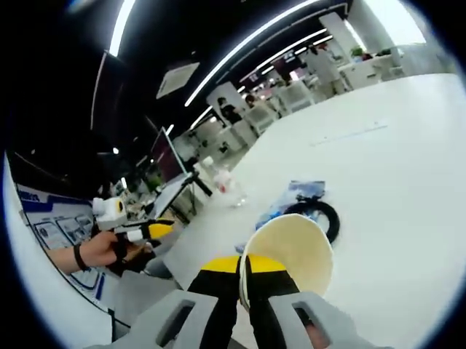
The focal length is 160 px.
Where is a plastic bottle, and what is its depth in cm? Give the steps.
Location: (235, 196)
Opposite edges: (216, 186), (232, 176)
Size in the image = √((232 - 216)² + (186 - 176)²) = 19 px
Real size ≈ 5.4 cm
Distance from the camera = focal length · real size / size in the image = 160 · 5.4 / 19 = 45.5 cm
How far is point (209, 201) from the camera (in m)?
0.702
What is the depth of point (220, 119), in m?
4.706
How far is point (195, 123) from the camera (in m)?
4.830
